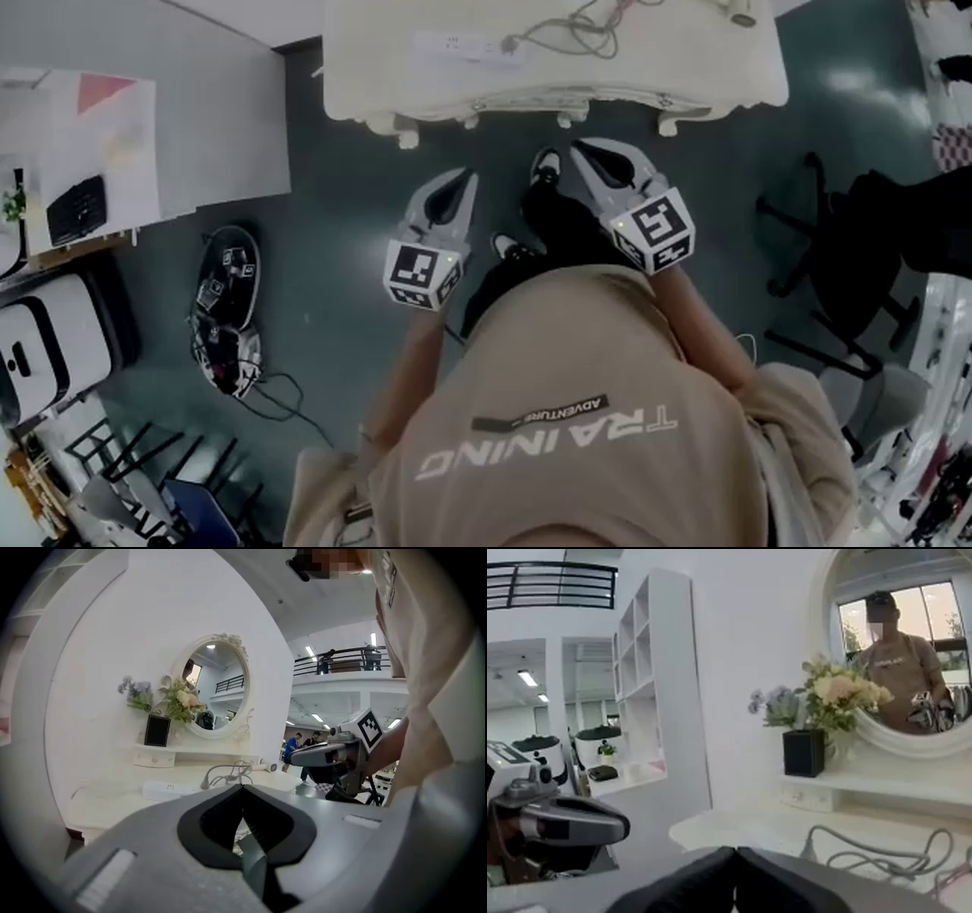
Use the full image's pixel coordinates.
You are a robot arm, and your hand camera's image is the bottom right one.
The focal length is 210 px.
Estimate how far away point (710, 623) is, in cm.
99.6
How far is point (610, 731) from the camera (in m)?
2.059
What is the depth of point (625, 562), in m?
2.181
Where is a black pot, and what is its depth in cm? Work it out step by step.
Pixel: (804, 754)
Edges: (804, 727), (804, 776)
Span in the image = 776 − 727 = 49 px
Physical span ≈ 13.0 cm
Depth = focal length × physical span ÷ span in the image = 210 × 13.0 ÷ 49 = 55.7 cm
